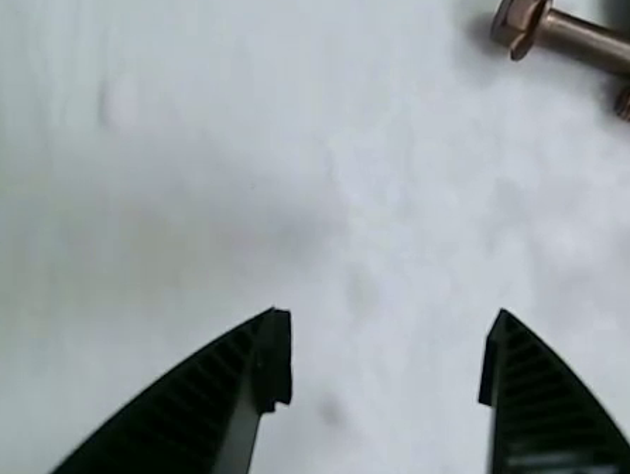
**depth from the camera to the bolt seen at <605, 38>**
Estimated at 15.9 centimeters.

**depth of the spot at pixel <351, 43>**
Estimated at 17.7 centimeters.

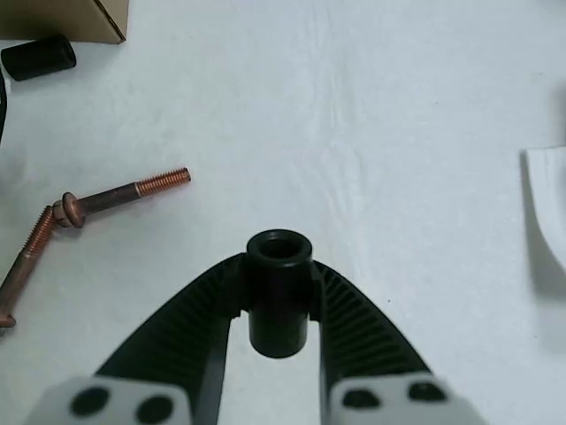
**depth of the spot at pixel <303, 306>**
Estimated at 12.9 centimeters.

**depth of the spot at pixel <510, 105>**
Estimated at 23.9 centimeters.

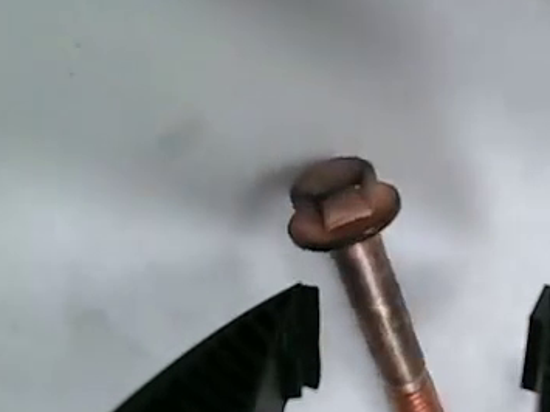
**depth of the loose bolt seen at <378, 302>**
Estimated at 12.8 centimeters.

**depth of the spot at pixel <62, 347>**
Estimated at 15.2 centimeters.

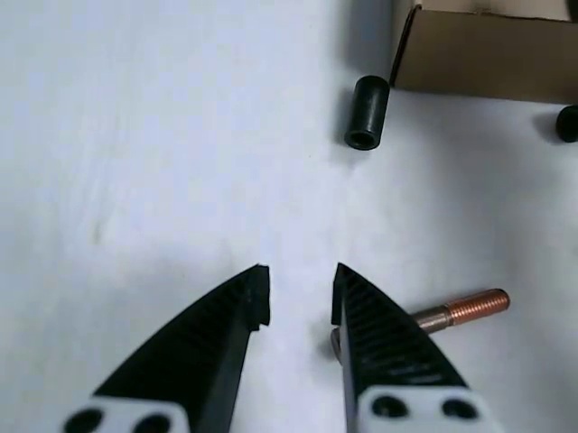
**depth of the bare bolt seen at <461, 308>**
Estimated at 16.5 centimeters.

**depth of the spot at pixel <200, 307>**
Estimated at 11.1 centimeters.

